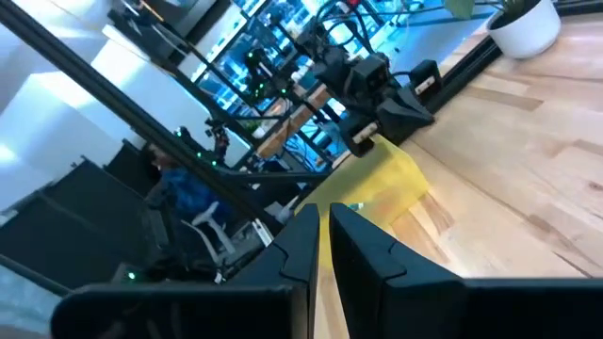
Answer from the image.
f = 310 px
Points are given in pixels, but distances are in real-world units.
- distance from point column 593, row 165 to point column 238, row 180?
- Around 23.0 in, point to point.
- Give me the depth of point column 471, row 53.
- 27.0 in, roughly.
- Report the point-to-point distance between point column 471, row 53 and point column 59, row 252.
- It comes to 114.5 in.
